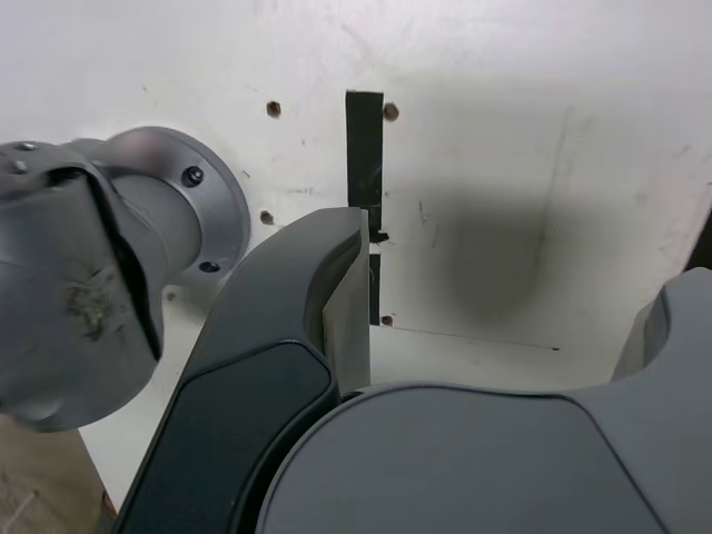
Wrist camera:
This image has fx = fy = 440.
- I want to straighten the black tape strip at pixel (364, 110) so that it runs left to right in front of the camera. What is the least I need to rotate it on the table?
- Around 87 degrees
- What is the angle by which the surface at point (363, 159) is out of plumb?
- Around 90 degrees
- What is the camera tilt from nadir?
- Around 33 degrees
